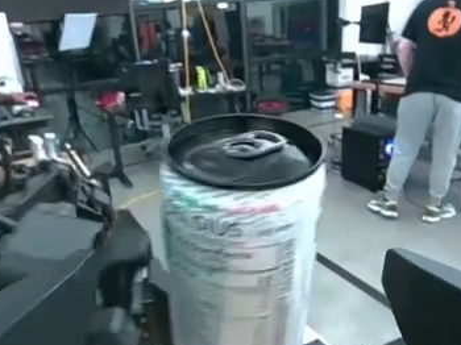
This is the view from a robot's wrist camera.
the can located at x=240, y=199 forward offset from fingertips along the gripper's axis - 5.9 cm
